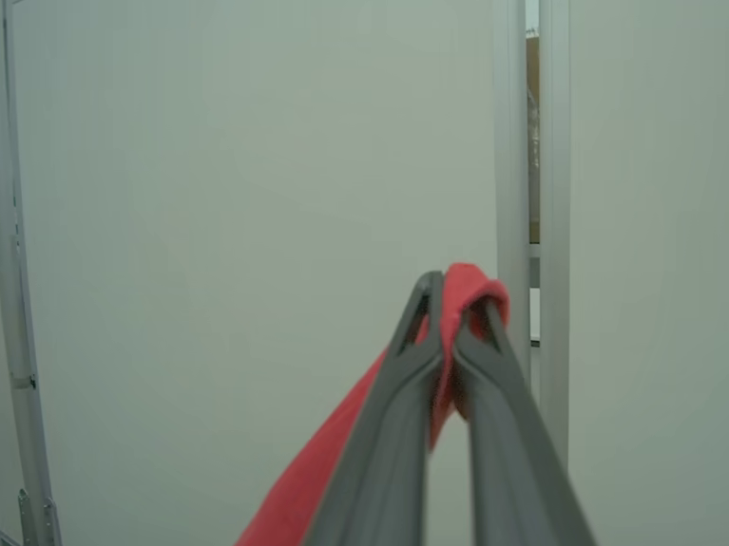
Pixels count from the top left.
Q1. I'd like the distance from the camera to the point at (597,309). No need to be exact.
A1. 40 cm, roughly.

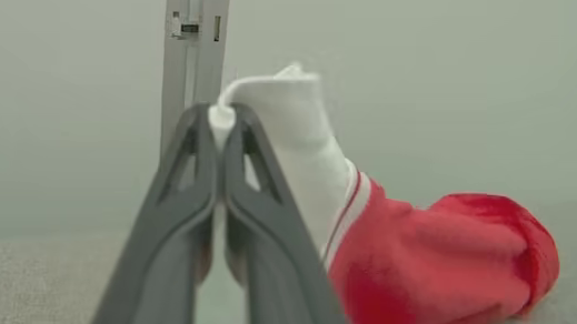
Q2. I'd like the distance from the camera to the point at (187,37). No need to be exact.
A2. 70 cm, roughly.

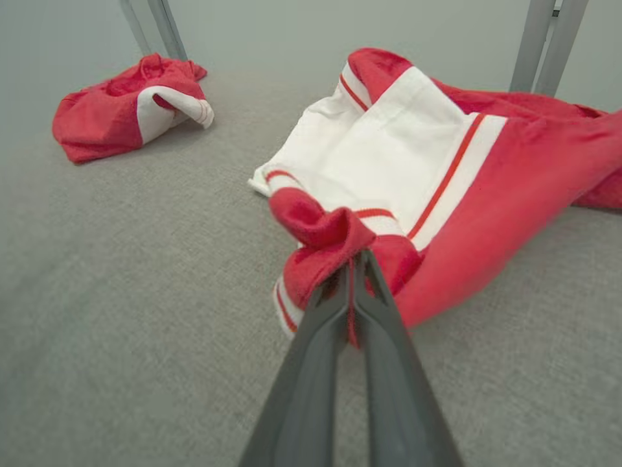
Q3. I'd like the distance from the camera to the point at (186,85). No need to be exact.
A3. 31 cm, roughly.

